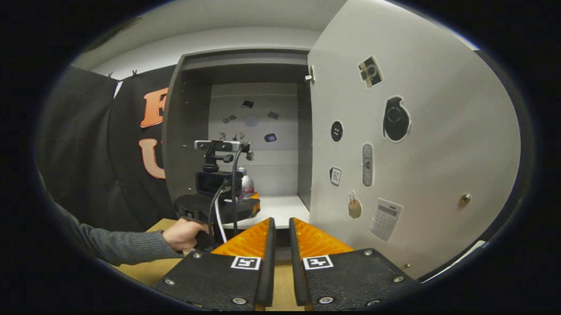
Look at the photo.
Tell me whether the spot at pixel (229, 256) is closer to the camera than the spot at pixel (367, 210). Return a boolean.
True
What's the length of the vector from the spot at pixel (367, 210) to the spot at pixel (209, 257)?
roughly 19.2 centimeters
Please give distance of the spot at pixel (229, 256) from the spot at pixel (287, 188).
approx 70.4 centimeters
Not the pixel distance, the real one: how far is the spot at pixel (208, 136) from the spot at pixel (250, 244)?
The distance is about 67.2 centimeters.
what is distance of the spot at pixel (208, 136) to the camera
It's about 66.2 centimeters away.
